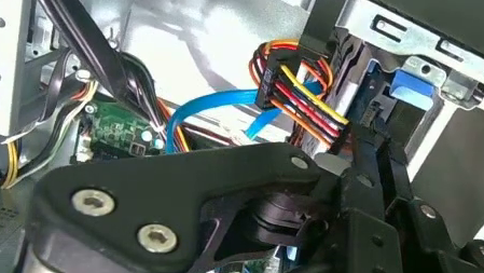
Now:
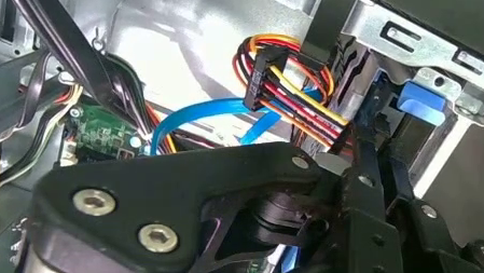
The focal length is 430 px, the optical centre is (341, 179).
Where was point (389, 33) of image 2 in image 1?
[378, 26]
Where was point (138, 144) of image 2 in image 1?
[149, 137]
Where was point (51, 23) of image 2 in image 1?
[74, 23]
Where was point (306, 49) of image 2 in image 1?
[304, 40]
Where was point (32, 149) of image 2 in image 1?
[50, 144]
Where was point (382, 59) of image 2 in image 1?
[375, 51]
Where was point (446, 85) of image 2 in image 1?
[432, 72]
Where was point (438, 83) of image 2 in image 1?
[424, 71]
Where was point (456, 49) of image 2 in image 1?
[439, 38]
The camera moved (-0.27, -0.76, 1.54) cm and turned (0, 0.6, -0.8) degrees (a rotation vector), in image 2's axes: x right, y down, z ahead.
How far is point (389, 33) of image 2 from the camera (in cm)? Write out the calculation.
Same point in image 1: (378, 26)
Lens distortion: small
With the camera's turn undone = (378, 26) rotated by (0, -0.6, 0.8) degrees = (376, 27)
Shift in x = 376 − 389 = -13 px
Pixels from centre = 376 − 341 = 35 px
Depth = (focal length × move right − pixels from centre × move ahead) / shift = (430 × (-0.27) − 35 × 1.54) / (-13) = (-116.1 − 53.9) / (-13) = -170 / (-13) = 13.1 cm
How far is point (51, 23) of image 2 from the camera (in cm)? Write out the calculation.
Same point in image 1: (74, 23)
Lens distortion: too large to triangulate
Depth by eye ≈ 16.1 cm
